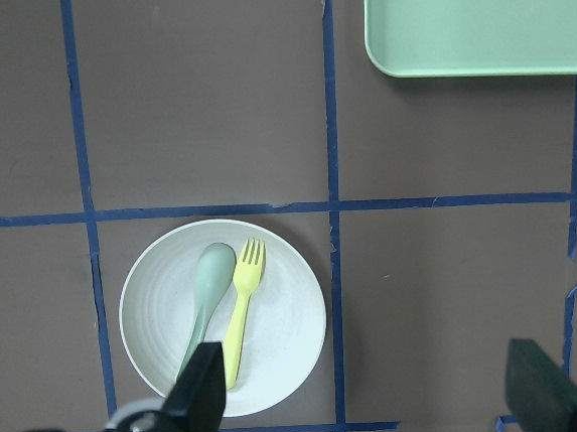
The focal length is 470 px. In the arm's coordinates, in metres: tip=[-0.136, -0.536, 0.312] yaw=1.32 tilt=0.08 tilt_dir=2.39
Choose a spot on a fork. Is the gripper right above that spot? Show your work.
Fork: pixel (249, 266)
Where the gripper would land: (337, 237)
Error right in the image: about -0.085 m
Error up in the image: about -0.024 m
Image right, in the arm's axes = (cos(yaw), sin(yaw)) = (cos(1.32), sin(1.32)) = (0.248, 0.969)
Image up, in the arm's axes = (-sin(yaw), cos(yaw)) = (-0.969, 0.248)
Move = error right * image right + error up * image up = -0.085 * (0.248, 0.969) + (-0.024) * (-0.969, 0.248) = (0.002, -0.088) m
Goal = tip + move = (-0.136, -0.536) + (0.002, -0.088) = (-0.134, -0.624) m
Length of the move = sqrt(0.002^2 + (-0.088)^2) = 0.088 m
Lined up (within 0.02 m)? 0.088 >= 0.02, so no
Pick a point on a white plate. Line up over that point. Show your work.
White plate: pixel (287, 316)
Where the gripper would land: (337, 237)
Error right in the image: about -0.052 m
Error up in the image: about -0.079 m
Image right, in the arm's axes = (cos(yaw), sin(yaw)) = (cos(1.32), sin(1.32)) = (0.248, 0.969)
Image up, in the arm's axes = (-sin(yaw), cos(yaw)) = (-0.969, 0.248)
Move = error right * image right + error up * image up = -0.052 * (0.248, 0.969) + (-0.079) * (-0.969, 0.248) = (0.064, -0.070) m
Goal = tip + move = (-0.136, -0.536) + (0.064, -0.070) = (-0.072, -0.606) m
Length of the move = sqrt(0.064^2 + (-0.070)^2) = 0.095 m
Lined up before moving (within 0.02 m)? 0.095 >= 0.02, so no
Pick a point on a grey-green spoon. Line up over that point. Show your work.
Grey-green spoon: pixel (215, 264)
Where the gripper would land: (337, 237)
Error right in the image: about -0.116 m
Error up in the image: about -0.022 m
Image right, in the arm's axes = (cos(yaw), sin(yaw)) = (cos(1.32), sin(1.32)) = (0.248, 0.969)
Image up, in the arm's axes = (-sin(yaw), cos(yaw)) = (-0.969, 0.248)
Move = error right * image right + error up * image up = -0.116 * (0.248, 0.969) + (-0.022) * (-0.969, 0.248) = (-0.007, -0.118) m
Goal = tip + move = (-0.136, -0.536) + (-0.007, -0.118) = (-0.143, -0.654) m
Length of the move = sqrt((-0.007)^2 + (-0.118)^2) = 0.118 m
Lined up before moving (within 0.02 m)? 0.118 >= 0.02, so no
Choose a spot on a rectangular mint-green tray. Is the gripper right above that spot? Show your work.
Rectangular mint-green tray: pixel (415, 37)
Where the gripper would land: (337, 237)
Error right in the image: about 0.075 m
Error up in the image: about 0.184 m
Image right, in the arm's axes = (cos(yaw), sin(yaw)) = (cos(1.32), sin(1.32)) = (0.248, 0.969)
Image up, in the arm's axes = (-sin(yaw), cos(yaw)) = (-0.969, 0.248)
Move = error right * image right + error up * image up = 0.075 * (0.248, 0.969) + 0.184 * (-0.969, 0.248) = (-0.160, 0.118) m
Goal = tip + move = (-0.136, -0.536) + (-0.160, 0.118) = (-0.296, -0.418) m
Length of the move = sqrt((-0.160)^2 + 0.118^2) = 0.199 m
Lined up (within 0.02 m)? 0.199 >= 0.02, so no
